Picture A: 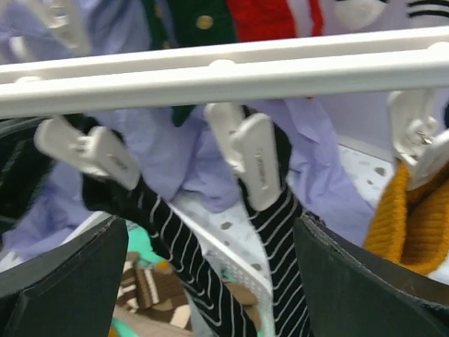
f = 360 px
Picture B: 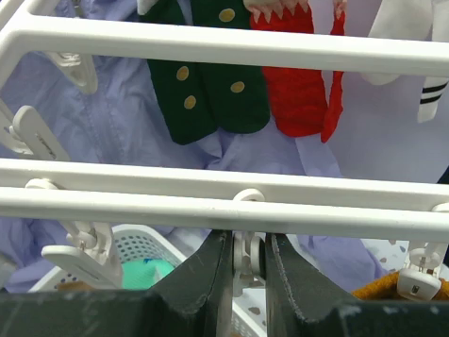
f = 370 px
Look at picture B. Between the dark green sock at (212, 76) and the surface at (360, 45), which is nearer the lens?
Depth-wise, of the surface at (360, 45) and the dark green sock at (212, 76), the nearer is the surface at (360, 45).

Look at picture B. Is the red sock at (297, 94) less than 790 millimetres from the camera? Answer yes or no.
Yes

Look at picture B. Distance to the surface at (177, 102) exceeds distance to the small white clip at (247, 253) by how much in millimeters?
Along the depth axis, the surface at (177, 102) lies beyond the small white clip at (247, 253) by 359 millimetres.

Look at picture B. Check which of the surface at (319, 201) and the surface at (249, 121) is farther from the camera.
Of the two, the surface at (319, 201) and the surface at (249, 121), the farther is the surface at (249, 121).

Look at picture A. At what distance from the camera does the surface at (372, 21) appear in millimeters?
Relative to the camera, the surface at (372, 21) sits at a depth of 486 millimetres.

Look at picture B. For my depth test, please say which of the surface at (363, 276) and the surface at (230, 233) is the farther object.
Out of the surface at (363, 276) and the surface at (230, 233), the one further from the camera is the surface at (363, 276).

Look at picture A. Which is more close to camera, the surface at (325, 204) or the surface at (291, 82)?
The nearer to the camera, of the surface at (325, 204) and the surface at (291, 82), is the surface at (291, 82).

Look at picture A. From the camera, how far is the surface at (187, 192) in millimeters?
The distance between the lens and the surface at (187, 192) is 674 millimetres.

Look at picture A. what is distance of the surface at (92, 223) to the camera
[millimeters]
Relative to the camera, the surface at (92, 223) sits at a depth of 574 millimetres.

